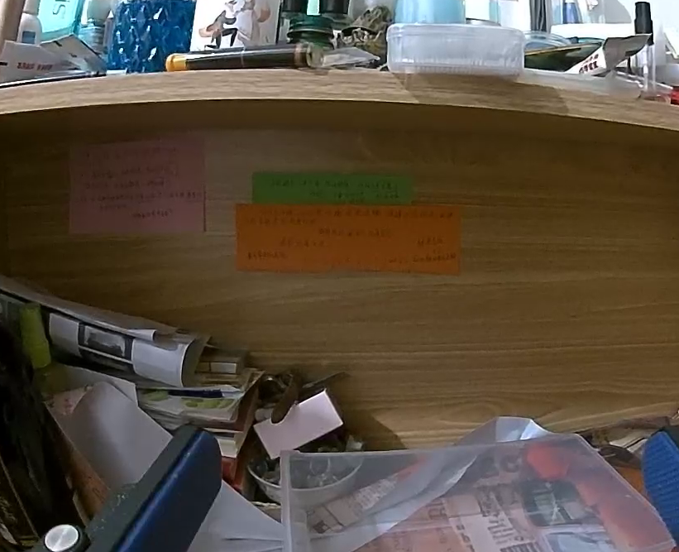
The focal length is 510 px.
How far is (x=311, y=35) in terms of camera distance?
272 mm

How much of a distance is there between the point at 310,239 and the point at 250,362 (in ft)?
0.438

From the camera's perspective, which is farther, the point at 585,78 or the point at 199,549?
the point at 199,549

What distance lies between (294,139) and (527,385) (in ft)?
1.105

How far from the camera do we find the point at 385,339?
1.586 feet

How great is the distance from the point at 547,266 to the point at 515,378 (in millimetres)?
122

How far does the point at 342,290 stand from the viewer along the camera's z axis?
473 millimetres

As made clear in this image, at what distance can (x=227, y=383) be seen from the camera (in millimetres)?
407

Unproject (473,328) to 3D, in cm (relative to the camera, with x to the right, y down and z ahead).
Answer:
(13.0, 5.1, 48.1)

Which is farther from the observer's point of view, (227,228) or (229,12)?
(227,228)

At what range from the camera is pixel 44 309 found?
336 millimetres

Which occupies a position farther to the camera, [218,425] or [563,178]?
[563,178]

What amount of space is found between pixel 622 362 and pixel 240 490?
0.415 m

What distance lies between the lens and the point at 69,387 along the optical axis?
327mm

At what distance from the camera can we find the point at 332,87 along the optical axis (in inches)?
9.00

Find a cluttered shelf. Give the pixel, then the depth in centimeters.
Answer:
(351, 99), 23.1 centimeters

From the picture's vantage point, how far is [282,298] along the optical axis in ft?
1.557

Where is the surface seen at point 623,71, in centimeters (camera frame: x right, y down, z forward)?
(15.9, -12.2, 24.4)

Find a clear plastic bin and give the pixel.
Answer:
(433, 546)
